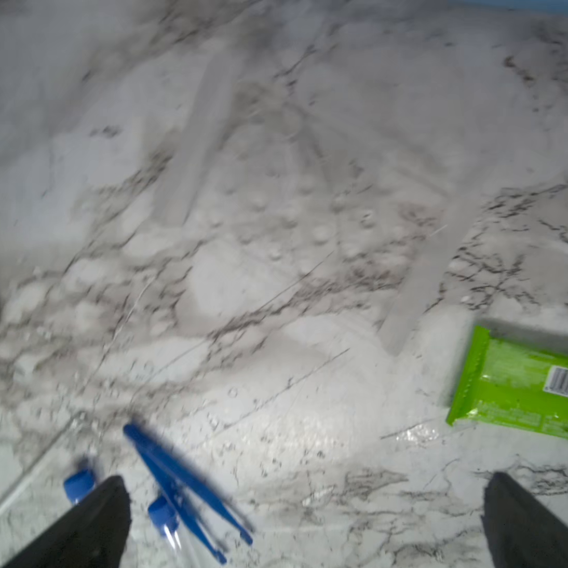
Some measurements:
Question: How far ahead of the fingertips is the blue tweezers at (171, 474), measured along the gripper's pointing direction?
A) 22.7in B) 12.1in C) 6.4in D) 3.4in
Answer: D)

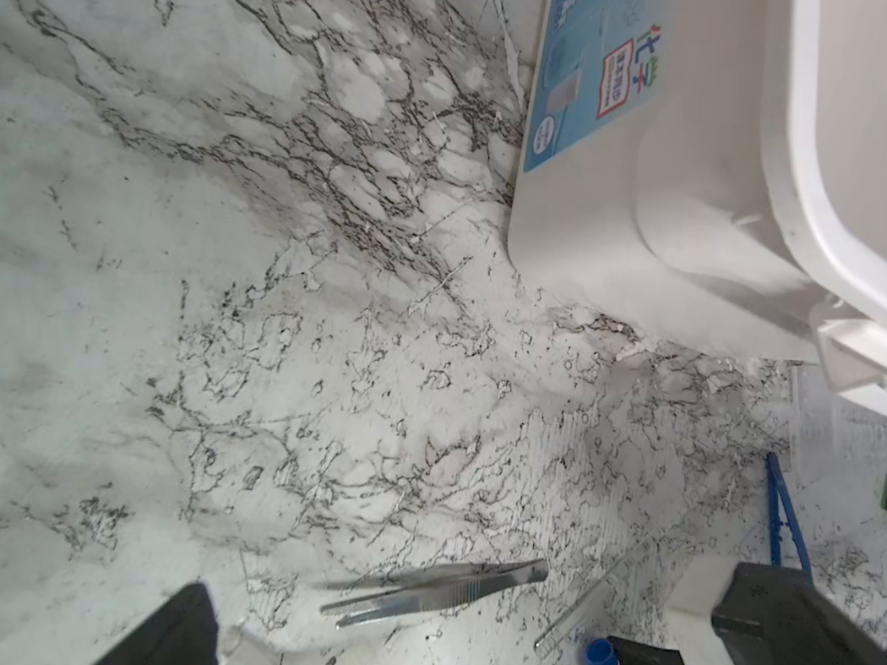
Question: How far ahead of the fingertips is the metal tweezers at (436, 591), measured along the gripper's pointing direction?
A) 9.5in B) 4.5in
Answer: B)

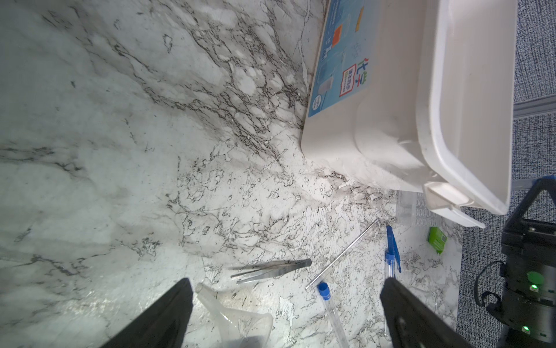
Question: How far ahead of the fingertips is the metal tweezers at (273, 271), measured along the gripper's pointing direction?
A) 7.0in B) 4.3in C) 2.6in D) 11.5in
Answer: B)

